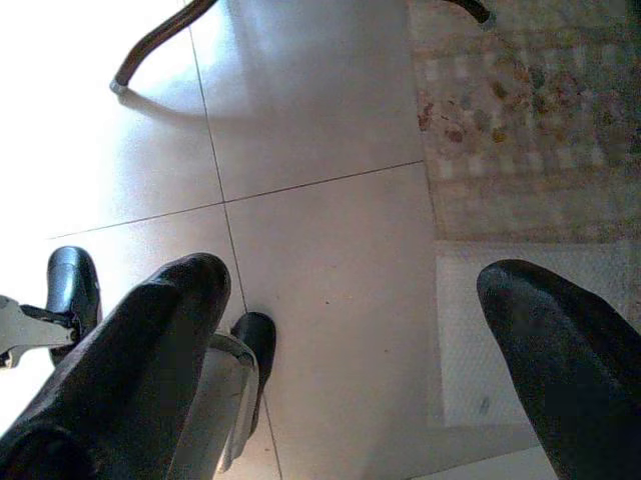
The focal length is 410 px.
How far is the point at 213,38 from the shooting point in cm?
64.4

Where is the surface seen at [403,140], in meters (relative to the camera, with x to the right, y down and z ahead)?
(0.134, -0.159, 0.660)

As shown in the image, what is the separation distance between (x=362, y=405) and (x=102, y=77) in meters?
0.668

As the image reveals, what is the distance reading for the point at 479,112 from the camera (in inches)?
26.41

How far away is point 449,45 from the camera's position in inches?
26.47

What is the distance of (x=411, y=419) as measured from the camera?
647 millimetres

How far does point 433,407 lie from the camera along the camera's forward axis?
64.9 cm

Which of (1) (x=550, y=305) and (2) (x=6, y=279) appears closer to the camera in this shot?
(1) (x=550, y=305)

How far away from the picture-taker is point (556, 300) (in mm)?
76

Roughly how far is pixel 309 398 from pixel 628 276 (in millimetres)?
572

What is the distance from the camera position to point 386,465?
0.644 meters

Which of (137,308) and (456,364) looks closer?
(137,308)

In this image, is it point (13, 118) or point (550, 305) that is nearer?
point (550, 305)

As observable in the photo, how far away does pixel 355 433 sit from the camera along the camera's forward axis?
642 mm

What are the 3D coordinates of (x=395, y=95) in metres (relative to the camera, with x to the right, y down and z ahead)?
(0.121, -0.235, 0.663)

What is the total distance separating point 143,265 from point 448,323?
492 mm

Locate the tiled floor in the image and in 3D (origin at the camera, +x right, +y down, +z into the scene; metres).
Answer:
(321, 231), at (-0.001, -0.009, 0.645)

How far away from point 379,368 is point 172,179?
0.445 m
